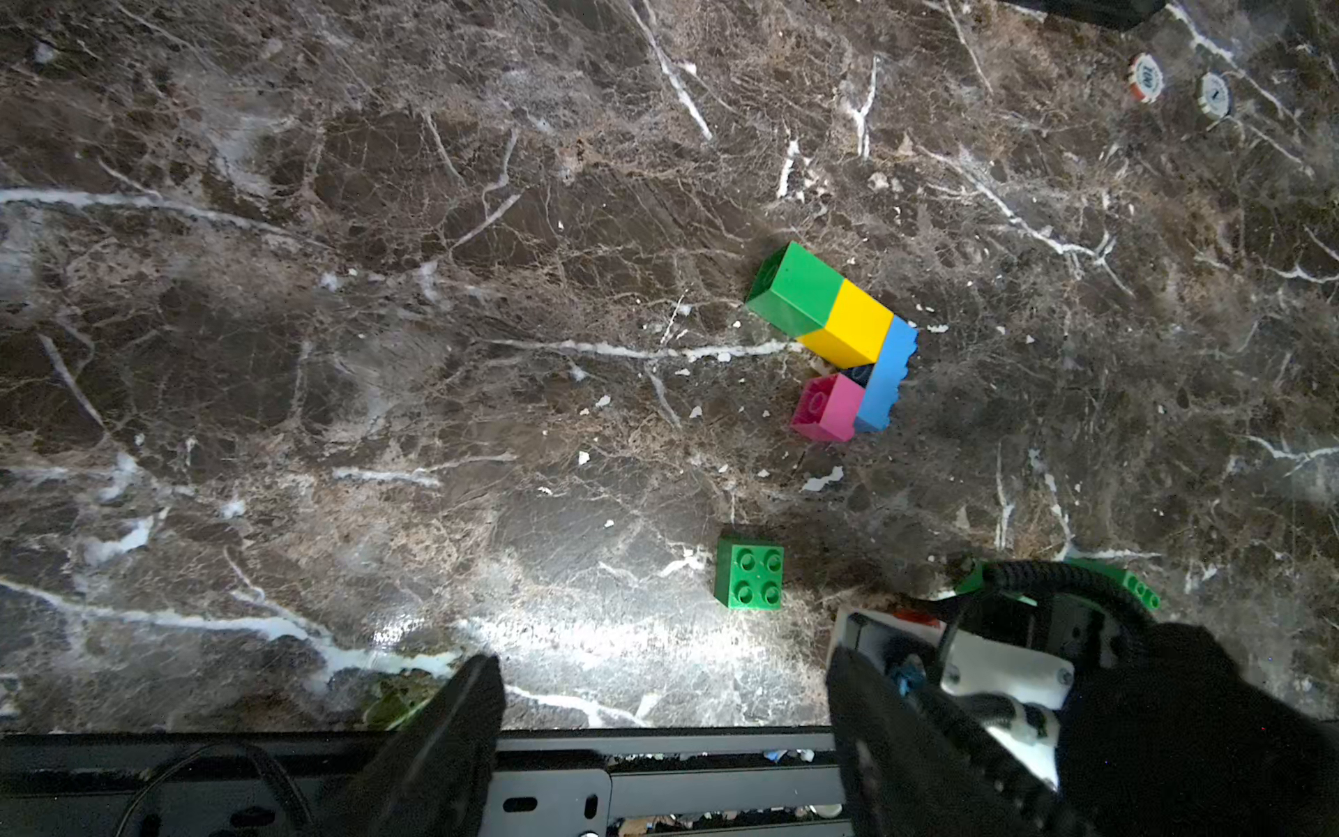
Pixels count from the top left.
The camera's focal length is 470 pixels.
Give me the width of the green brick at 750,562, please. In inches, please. 1.4 inches
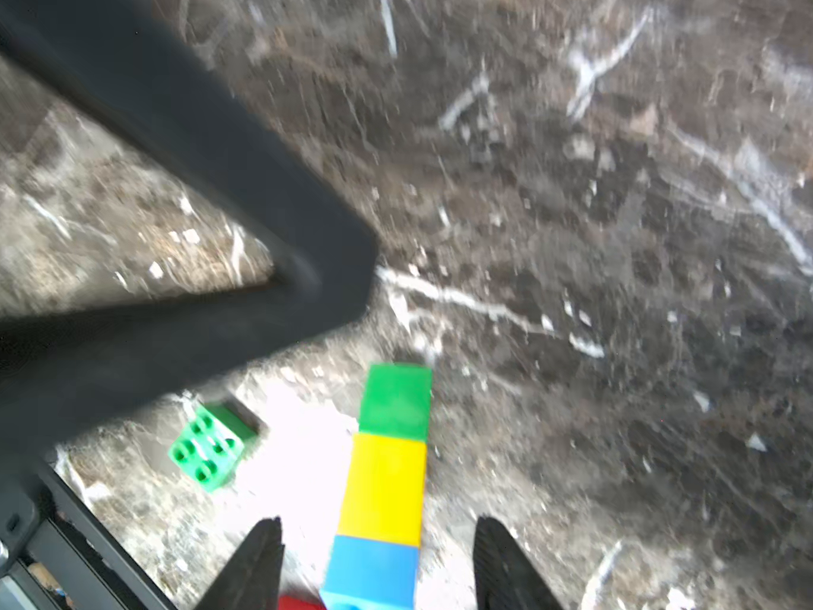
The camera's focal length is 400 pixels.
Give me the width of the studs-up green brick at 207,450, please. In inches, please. 1.3 inches
